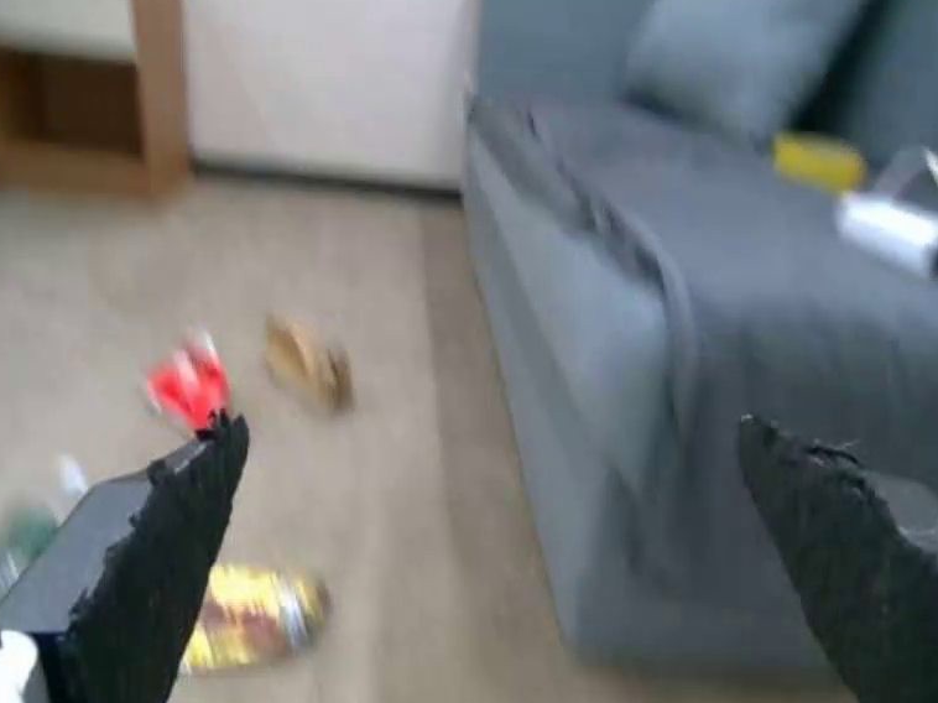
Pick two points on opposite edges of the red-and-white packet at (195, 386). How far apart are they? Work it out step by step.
Actual size ≈ 9.4 cm
Endpoints: (166, 412), (220, 364)
Size in the image = √((220 - 166)² + (412 - 364)²) = 72 px
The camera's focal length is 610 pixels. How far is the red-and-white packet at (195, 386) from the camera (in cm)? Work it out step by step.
Distance from the camera = focal length × actual size / size in the image = 610 × 9.4 / 72 = 79.6 cm
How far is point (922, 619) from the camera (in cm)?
8.4
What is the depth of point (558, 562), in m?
0.641
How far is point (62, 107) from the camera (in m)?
1.708
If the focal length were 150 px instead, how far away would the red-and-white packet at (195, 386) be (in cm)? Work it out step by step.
Distance from the camera = focal length × actual size / size in the image = 150 × 9.4 / 72 = 19.6 cm
